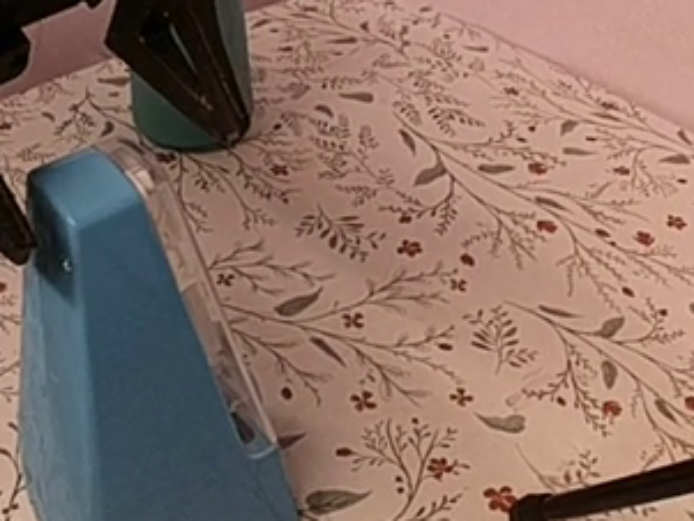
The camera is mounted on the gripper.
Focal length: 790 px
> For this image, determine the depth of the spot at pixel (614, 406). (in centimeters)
42.6 cm
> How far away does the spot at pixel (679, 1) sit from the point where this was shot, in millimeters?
632 mm
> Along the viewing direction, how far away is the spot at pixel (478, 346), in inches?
18.1 in
